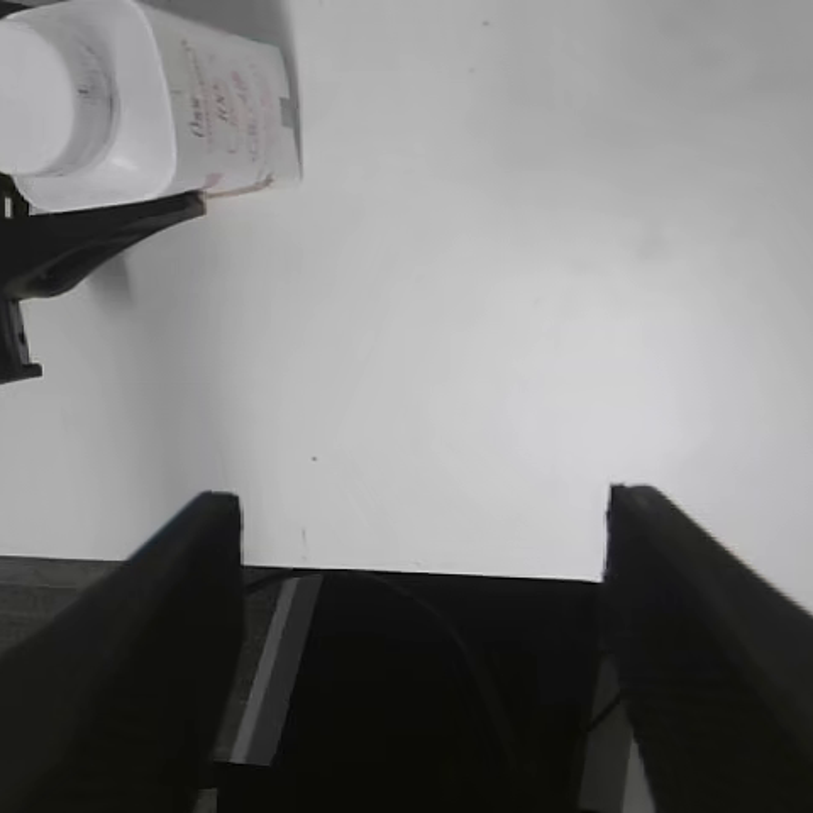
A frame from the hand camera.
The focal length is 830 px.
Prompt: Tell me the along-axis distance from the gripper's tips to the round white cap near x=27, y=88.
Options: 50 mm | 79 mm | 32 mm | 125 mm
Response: 125 mm

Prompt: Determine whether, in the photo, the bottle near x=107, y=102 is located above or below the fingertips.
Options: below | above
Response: above

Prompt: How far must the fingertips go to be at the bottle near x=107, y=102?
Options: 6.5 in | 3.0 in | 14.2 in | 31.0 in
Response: 6.5 in

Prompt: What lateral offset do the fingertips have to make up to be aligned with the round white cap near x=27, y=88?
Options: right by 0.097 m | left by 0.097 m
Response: left by 0.097 m

